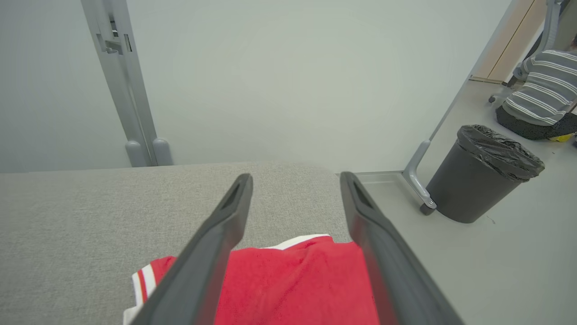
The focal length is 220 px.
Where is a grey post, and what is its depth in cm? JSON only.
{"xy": [119, 81], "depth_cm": 50.6}
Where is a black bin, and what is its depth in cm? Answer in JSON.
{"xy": [478, 185], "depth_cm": 81.2}
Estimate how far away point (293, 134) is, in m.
0.74
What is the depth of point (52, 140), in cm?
53.1
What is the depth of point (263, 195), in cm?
35.9
